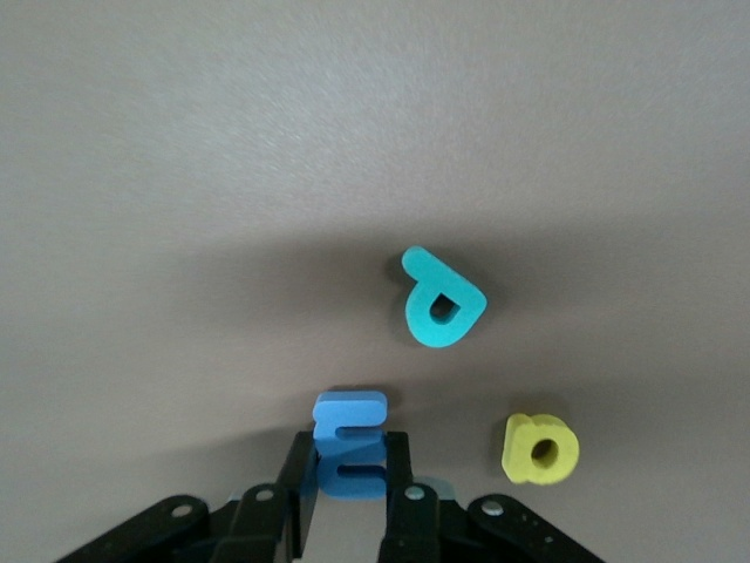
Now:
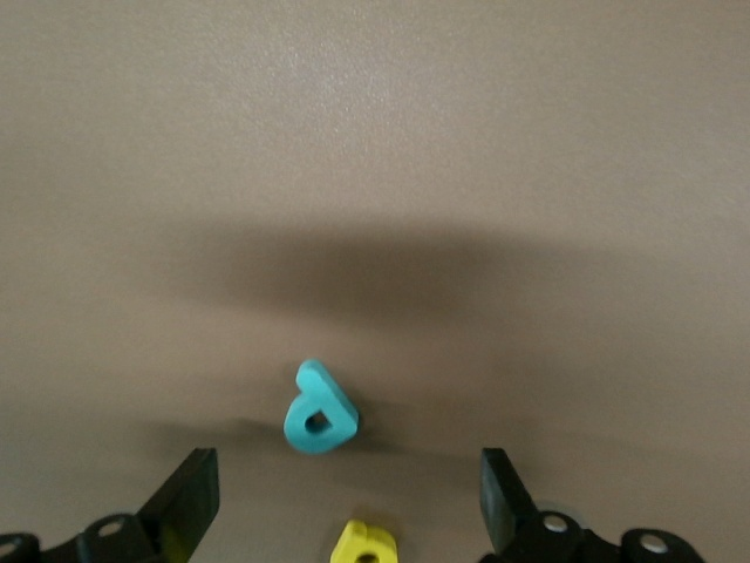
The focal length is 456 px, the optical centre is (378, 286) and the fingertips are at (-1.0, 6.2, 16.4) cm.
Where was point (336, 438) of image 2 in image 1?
[468, 317]
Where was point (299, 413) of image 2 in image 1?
[419, 304]
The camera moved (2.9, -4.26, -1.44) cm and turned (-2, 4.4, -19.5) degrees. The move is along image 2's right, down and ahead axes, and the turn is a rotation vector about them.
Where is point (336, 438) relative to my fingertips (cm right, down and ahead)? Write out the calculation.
Same point in image 1: (468, 317)
Lens distortion: small
Corrected for the turn = (468, 317) rotated by (2, -4.4, 19.5) degrees = (420, 323)
Disparity in y = 323 - 438 = -115 px
Pixels from centre = 323 - 286 = 37 px
Depth = (focal length * move down - pixels from centre * move ahead) / disparity = (456 * (-4.26) - 37 * (-1.44)) / (-115) = (-1942.56 - (-53.28)) / (-115) = -1889.28 / (-115) = 16.4 cm
Right of the camera = (x - centre x) * depth / focal length = (336 - 378) * 16.4 / 456 = -1.5 cm
Down from the camera = (y - centre y) * depth / focal length = (438 - 286) * 16.4 / 456 = 5.5 cm
From the fingertips = (right, down, depth) - fingertips = (-1.5, 5.5, 16.4) - (-1.0, 6.2, 16.4) = (-0.5, -0.7, 0.0) cm
Would the fingertips close on that exact spot? yes
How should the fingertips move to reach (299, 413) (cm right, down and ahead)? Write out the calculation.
Same point in image 1: (419, 304)
Lens distortion: small
Corrected for the turn = (419, 304) rotated by (2, -4.4, 19.5) degrees = (379, 295)
Disparity in y = 295 - 413 = -118 px
Pixels from centre = 295 - 286 = 9 px
Depth = (focal length * move down - pixels from centre * move ahead) / disparity = (456 * (-4.26) - 9 * (-1.44)) / (-118) = (-1942.56 - (-12.96)) / (-118) = -1929.6 / (-118) = 16.4 cm
Right of the camera = (x - centre x) * depth / focal length = (299 - 378) * 16.4 / 456 = -2.8 cm
Down from the camera = (y - centre y) * depth / focal length = (413 - 286) * 16.4 / 456 = 4.6 cm
From the fingertips = (right, down, depth) - fingertips = (-2.8, 4.6, 16.4) - (-1.0, 6.2, 16.4) = (-1.8, -1.6, 0.0) cm
Would the fingertips close on that exact spot? maybe
